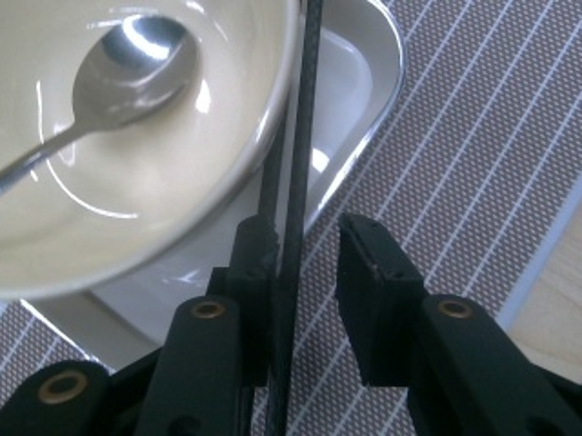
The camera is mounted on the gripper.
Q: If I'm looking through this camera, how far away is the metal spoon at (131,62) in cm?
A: That's 12.9 cm.
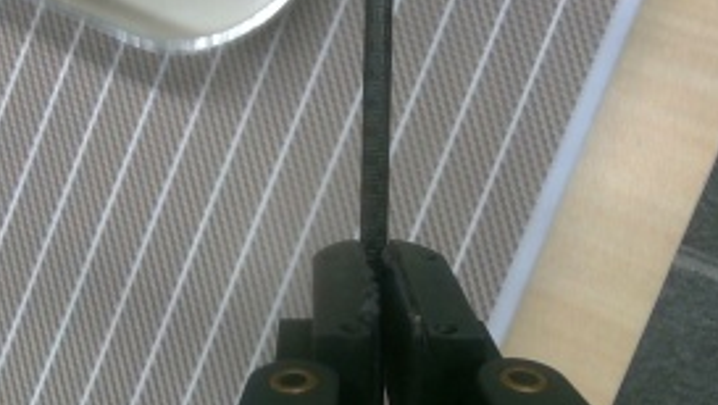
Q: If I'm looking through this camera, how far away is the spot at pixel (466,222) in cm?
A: That's 14.9 cm.
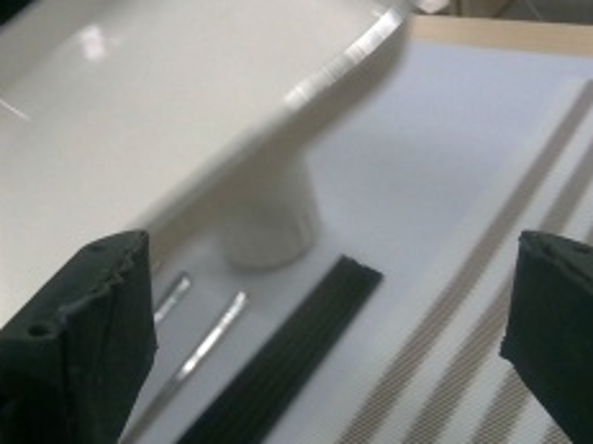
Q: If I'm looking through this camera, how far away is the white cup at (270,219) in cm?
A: That's 29.2 cm.
